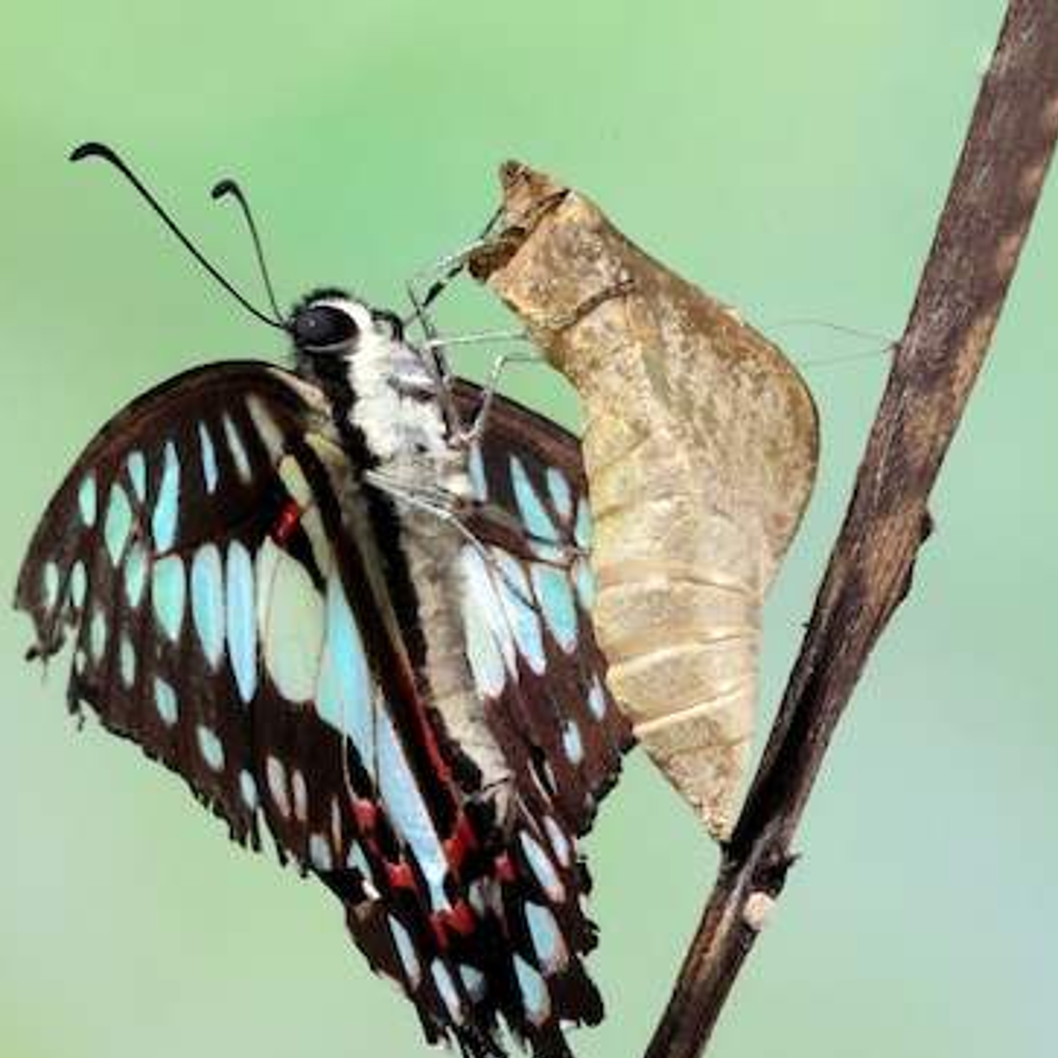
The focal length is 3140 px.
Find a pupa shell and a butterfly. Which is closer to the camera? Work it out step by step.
Pupa shell: pixel (663, 476), depth ≈ 12.9 cm
Butterfly: pixel (359, 651), depth ≈ 16.1 cm
Compare the depths: 12.9 < 16.1
Answer: pupa shell
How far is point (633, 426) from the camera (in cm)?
13.0
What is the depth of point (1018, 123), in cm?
12.2
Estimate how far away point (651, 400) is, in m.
0.129
